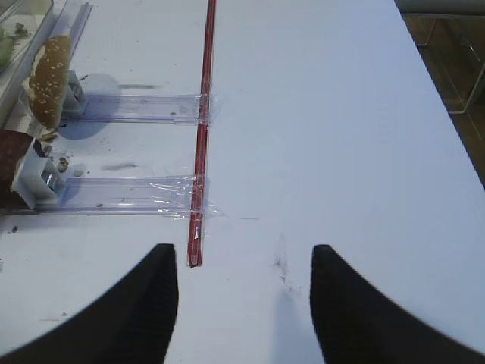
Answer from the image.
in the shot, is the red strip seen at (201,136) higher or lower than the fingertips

Higher.

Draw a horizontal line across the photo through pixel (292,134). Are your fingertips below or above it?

Below.

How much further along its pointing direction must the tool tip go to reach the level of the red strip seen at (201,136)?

~26.5 cm.

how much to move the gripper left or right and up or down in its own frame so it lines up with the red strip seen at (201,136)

Left: 4.2 cm, down: 3.3 cm.

